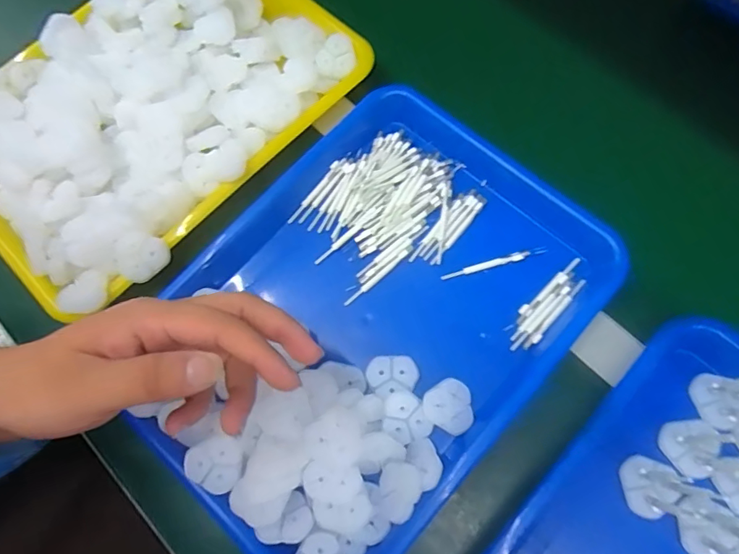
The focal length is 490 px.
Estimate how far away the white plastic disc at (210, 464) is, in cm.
32.3
